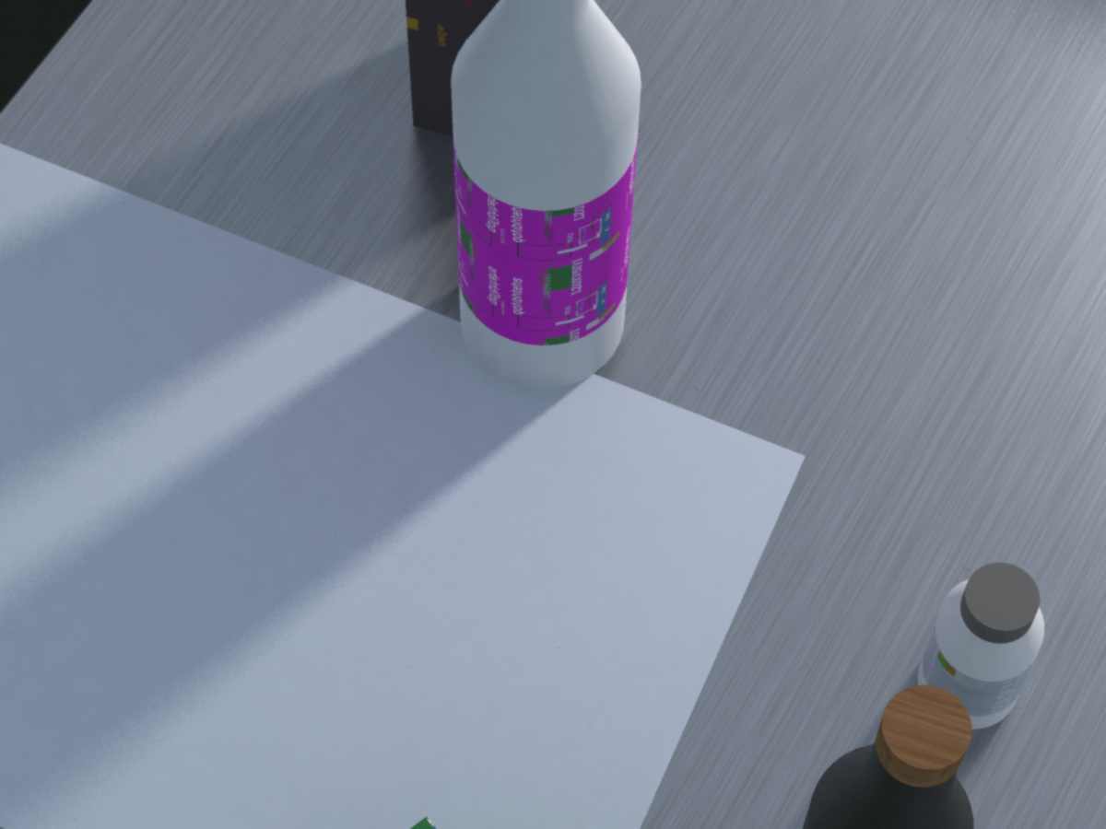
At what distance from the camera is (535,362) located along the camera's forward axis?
3.810 ft

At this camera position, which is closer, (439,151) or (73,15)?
(439,151)

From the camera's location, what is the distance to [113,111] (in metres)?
1.25

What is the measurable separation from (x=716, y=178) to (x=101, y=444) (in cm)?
31.7

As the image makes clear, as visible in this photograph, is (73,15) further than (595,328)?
Yes

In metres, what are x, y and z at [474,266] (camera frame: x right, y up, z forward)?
(-0.034, 0.064, 1.116)

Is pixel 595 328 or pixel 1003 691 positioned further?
pixel 595 328

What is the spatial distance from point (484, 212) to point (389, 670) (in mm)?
204

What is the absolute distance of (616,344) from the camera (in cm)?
118.9

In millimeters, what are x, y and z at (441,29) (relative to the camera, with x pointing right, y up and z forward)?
(-50, 175, 1174)

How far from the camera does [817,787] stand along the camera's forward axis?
3.105ft

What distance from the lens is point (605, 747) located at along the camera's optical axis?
1.10 m

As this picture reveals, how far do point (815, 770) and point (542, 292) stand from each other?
0.23m

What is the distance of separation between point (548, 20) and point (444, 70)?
23.2cm

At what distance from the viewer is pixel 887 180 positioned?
1240 mm

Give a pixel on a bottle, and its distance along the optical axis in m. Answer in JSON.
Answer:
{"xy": [985, 641], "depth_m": 1.044}

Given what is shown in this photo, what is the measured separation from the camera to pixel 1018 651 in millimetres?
1049

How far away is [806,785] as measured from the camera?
1095 mm
